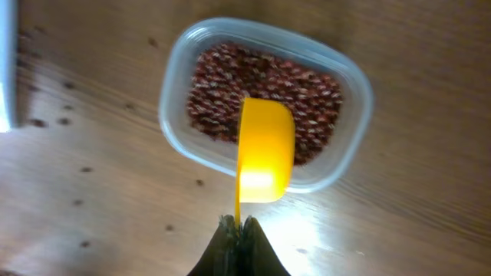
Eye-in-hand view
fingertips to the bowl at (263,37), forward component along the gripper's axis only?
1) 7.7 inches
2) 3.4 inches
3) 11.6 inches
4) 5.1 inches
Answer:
4
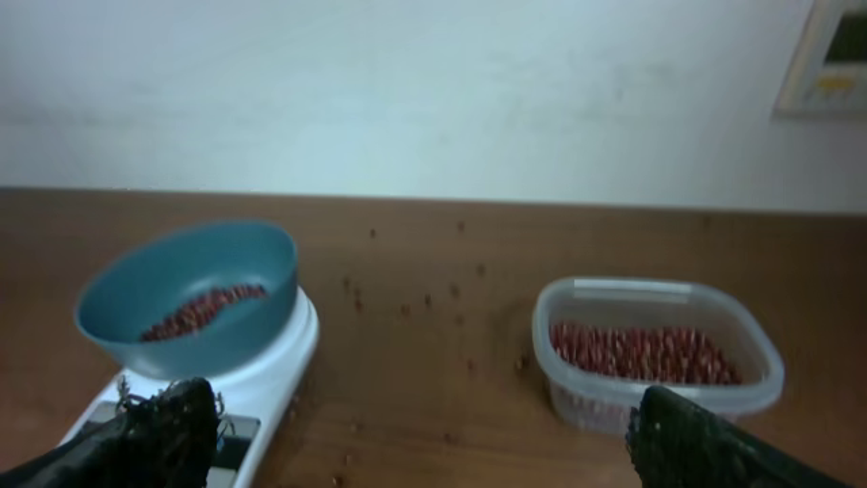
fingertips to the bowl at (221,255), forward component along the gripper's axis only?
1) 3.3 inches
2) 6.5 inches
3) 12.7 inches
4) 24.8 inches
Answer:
3
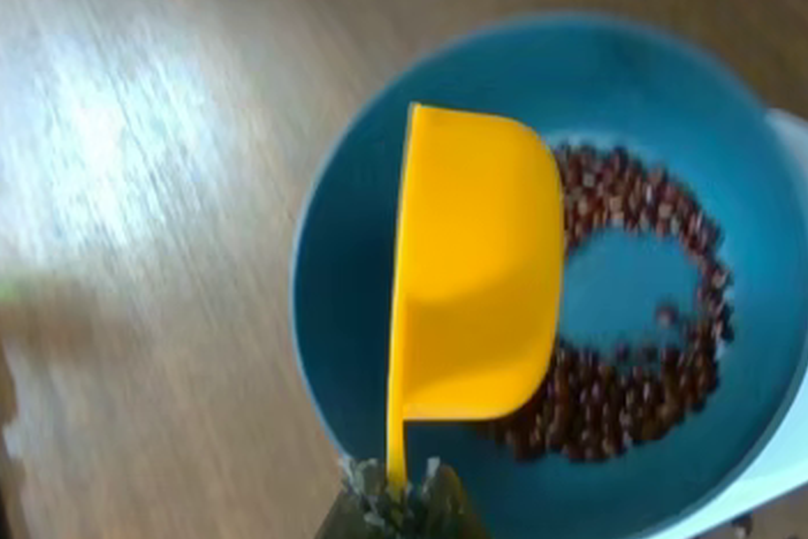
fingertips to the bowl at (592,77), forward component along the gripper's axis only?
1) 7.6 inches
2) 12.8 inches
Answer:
1
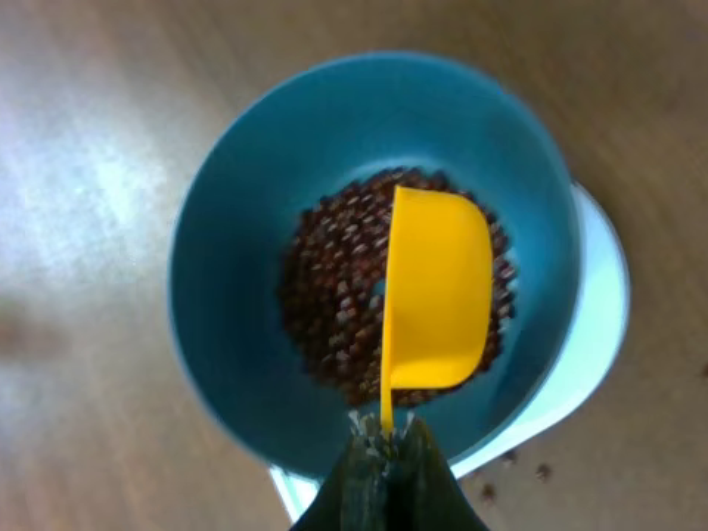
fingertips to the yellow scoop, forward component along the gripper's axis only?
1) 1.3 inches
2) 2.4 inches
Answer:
2
